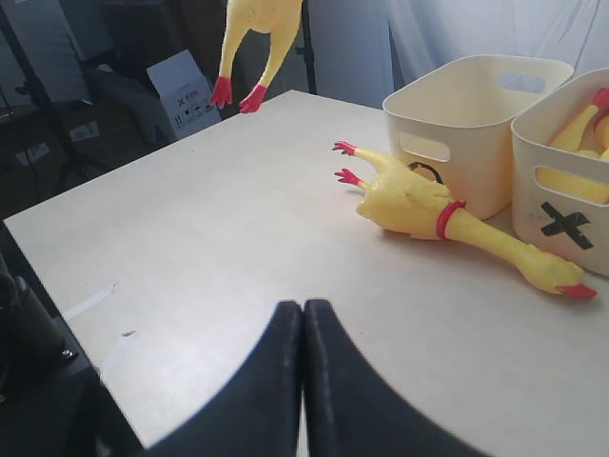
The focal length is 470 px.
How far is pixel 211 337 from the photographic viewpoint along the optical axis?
1.752ft

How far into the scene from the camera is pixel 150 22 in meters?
1.935

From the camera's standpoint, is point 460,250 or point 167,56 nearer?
point 460,250

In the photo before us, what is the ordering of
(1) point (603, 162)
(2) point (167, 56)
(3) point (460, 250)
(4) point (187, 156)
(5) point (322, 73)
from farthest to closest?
(2) point (167, 56)
(5) point (322, 73)
(4) point (187, 156)
(3) point (460, 250)
(1) point (603, 162)

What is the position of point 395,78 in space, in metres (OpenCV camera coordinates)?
(0.273, -0.383, 1.388)

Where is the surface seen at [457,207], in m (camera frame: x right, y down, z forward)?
(0.182, -0.002, 0.553)

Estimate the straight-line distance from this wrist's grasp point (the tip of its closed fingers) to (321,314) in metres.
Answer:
0.017

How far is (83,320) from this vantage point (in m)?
0.601

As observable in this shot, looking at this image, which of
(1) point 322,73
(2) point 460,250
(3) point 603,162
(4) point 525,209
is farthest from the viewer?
(1) point 322,73

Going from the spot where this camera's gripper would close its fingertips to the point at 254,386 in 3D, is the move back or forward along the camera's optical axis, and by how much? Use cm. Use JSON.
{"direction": "back", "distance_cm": 4.2}

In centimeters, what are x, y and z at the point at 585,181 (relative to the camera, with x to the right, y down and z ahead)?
(28.2, -2.7, 47.2)

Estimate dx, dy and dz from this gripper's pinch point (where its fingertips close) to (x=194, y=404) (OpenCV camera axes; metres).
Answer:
(-0.108, 0.159, 0.344)

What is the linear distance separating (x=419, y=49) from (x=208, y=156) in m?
0.613

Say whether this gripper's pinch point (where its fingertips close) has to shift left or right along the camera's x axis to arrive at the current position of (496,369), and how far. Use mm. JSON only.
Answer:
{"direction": "right", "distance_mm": 177}

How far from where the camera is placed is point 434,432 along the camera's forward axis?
6.4cm

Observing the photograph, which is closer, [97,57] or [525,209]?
[525,209]

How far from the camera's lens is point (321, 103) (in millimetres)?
1098

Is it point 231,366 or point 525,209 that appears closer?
point 231,366

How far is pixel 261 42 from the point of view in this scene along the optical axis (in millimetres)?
1972

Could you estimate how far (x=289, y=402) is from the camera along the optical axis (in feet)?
0.241

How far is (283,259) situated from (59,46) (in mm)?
2056

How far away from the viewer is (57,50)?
2.165 meters

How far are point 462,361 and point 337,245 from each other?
232 millimetres

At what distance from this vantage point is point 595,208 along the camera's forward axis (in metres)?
0.463

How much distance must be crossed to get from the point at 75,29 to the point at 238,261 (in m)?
2.071

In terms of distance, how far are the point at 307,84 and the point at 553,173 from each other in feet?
2.989

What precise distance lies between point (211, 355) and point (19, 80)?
1.695 m
